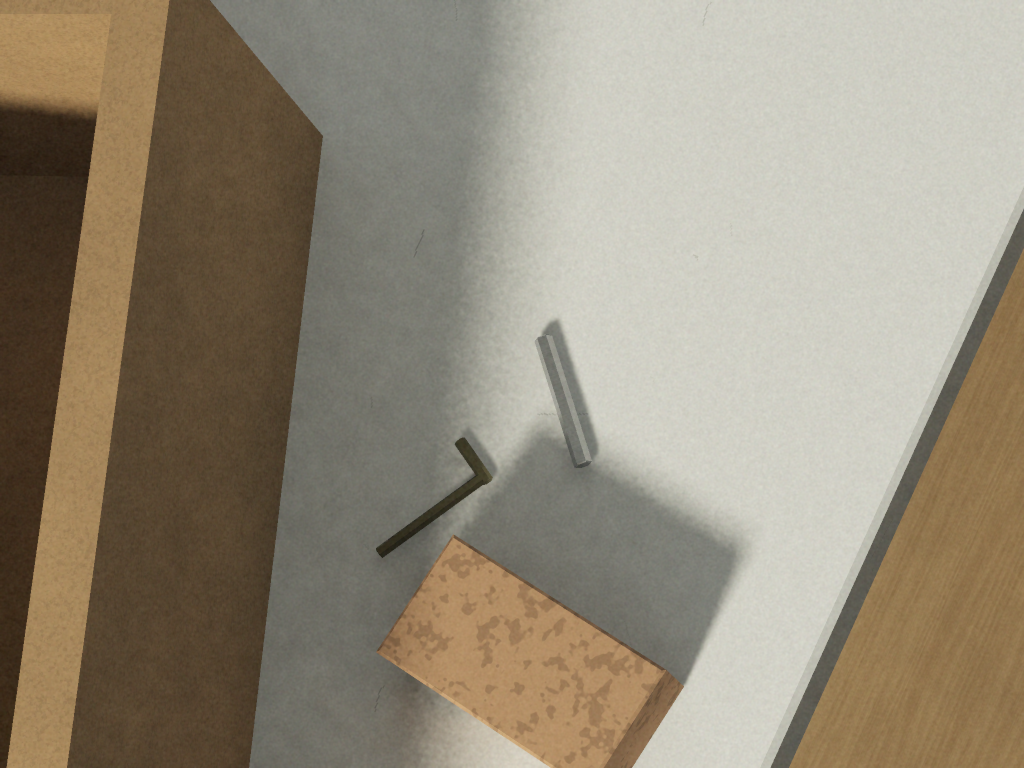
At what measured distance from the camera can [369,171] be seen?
0.730m

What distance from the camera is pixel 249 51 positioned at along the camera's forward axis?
0.675 metres

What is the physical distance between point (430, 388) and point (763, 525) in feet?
0.319

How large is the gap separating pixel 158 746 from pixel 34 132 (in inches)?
7.05

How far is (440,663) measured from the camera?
66.0 centimetres

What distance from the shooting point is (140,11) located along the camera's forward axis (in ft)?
2.038

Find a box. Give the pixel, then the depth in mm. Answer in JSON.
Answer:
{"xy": [528, 664], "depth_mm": 655}

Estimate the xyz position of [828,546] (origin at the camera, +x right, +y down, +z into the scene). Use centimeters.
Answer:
(8.0, 4.1, 67.5)

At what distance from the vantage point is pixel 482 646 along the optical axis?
0.658 meters

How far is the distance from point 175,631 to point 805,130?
0.213m

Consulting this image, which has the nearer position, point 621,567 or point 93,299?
point 93,299

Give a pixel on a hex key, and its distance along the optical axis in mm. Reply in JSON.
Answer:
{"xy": [444, 503], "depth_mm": 697}

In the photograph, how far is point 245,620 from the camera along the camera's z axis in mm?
687

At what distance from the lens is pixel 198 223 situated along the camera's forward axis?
644mm

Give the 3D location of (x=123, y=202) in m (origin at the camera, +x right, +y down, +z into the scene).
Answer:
(-0.089, -0.041, 0.609)

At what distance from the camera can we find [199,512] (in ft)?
2.136

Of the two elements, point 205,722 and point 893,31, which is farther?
point 893,31

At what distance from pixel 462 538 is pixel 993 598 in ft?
2.874

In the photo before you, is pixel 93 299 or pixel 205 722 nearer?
pixel 93 299
